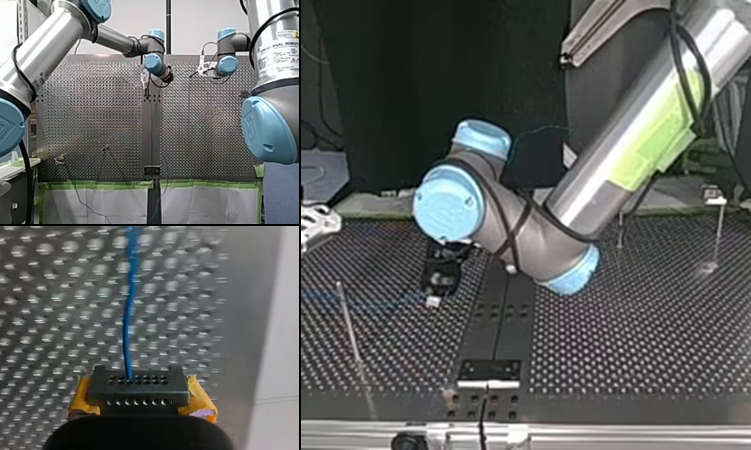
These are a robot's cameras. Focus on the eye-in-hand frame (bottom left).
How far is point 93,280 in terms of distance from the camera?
0.24 m

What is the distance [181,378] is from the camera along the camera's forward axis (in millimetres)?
120

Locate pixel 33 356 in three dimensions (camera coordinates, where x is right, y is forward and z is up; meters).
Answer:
(-0.113, 0.271, -0.018)

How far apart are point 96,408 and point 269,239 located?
0.20 m

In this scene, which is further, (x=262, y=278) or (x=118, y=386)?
(x=262, y=278)

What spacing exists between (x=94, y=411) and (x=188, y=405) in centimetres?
3.8

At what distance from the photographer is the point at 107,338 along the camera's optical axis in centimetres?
26.9

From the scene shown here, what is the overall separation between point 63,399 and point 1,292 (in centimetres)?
13.0

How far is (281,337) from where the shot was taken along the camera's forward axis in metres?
0.29

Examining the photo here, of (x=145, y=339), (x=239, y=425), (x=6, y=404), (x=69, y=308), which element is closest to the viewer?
(x=69, y=308)

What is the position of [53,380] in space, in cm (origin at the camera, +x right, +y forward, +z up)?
(-10.1, 28.9, -4.5)

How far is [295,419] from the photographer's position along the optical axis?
1.197 feet

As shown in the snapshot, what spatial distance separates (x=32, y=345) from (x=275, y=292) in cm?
23.2

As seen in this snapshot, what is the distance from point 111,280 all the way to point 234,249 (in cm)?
10.4

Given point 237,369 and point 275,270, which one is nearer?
point 275,270

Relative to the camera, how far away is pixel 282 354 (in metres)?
0.30

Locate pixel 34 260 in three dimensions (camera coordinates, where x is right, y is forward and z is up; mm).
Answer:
(-92, 224, 62)

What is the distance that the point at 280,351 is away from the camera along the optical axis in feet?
0.99

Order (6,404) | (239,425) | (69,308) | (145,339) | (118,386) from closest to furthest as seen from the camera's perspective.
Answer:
(118,386) < (69,308) < (145,339) < (6,404) < (239,425)

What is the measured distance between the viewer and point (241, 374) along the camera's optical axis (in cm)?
31.1

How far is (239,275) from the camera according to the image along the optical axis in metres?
0.25

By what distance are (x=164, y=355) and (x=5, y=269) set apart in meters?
0.16

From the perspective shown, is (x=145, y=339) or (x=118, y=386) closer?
(x=118, y=386)
